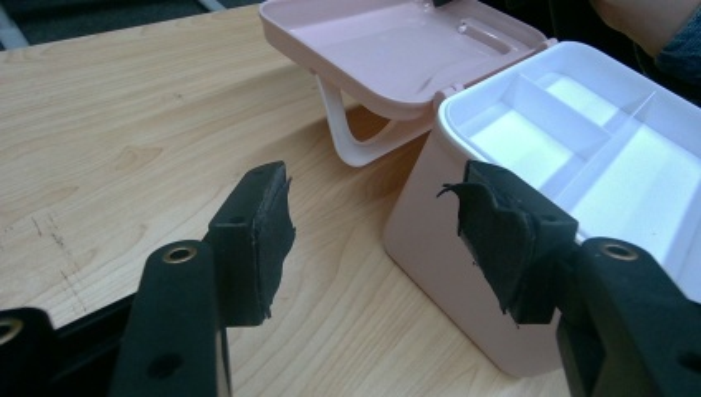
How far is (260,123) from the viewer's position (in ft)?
1.138

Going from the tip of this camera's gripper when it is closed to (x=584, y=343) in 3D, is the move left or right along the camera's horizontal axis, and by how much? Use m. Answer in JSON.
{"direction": "right", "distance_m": 0.040}

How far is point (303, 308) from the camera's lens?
245 mm

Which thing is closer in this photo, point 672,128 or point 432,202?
point 432,202

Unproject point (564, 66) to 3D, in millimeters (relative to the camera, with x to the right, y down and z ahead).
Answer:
(183, -113, 305)

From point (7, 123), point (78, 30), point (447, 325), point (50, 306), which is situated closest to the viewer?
point (50, 306)

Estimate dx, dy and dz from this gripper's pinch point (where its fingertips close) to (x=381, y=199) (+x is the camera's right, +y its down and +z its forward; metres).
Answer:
(0.022, 0.005, 0.213)

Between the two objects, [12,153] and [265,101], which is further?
[265,101]

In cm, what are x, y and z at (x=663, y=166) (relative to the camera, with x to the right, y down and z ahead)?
(23.4, -2.4, 26.7)

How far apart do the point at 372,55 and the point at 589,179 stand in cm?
18.4

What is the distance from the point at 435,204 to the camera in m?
0.217

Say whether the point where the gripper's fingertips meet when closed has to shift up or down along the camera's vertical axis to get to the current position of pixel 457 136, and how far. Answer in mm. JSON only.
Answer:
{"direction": "up", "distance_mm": 27}

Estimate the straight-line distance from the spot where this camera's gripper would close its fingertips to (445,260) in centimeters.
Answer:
14.6

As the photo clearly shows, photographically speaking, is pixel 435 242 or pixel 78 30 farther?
pixel 78 30

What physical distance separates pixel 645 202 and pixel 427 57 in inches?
7.58

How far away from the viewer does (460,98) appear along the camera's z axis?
205 millimetres

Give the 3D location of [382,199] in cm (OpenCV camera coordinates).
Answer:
(2.9, 0.0, 32.1)

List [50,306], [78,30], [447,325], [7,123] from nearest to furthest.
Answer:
[50,306]
[447,325]
[7,123]
[78,30]

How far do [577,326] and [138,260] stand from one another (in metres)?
0.253

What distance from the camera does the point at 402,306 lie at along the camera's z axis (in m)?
0.263

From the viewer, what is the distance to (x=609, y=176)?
0.246 metres

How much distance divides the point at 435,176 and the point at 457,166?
0.062 feet

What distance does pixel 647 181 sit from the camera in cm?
25.1

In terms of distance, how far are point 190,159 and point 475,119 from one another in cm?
22.7

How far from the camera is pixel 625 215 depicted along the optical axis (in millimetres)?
224

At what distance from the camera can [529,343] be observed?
0.216 meters

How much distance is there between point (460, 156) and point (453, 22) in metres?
0.239
